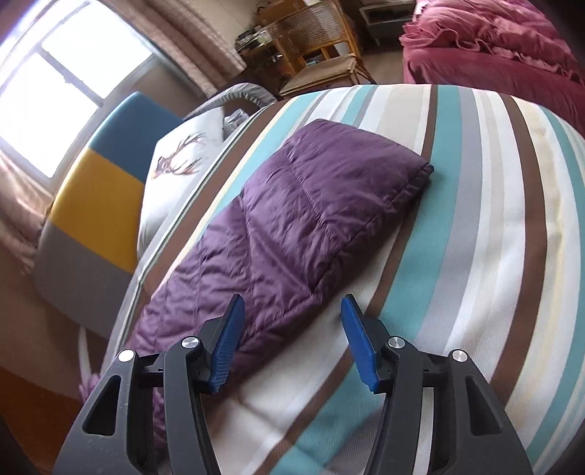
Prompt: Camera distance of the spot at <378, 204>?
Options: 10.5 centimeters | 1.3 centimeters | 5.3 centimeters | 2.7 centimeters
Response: 10.5 centimeters

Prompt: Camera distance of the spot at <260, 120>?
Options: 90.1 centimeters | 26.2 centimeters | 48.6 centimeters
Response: 26.2 centimeters

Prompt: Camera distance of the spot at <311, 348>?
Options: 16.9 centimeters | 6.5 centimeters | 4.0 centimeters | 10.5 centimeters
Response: 10.5 centimeters

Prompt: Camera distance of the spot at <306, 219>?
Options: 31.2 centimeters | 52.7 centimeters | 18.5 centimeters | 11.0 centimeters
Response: 11.0 centimeters

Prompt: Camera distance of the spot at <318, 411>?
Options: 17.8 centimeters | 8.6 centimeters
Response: 8.6 centimeters

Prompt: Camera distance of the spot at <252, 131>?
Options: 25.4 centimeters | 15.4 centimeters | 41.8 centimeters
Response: 25.4 centimeters

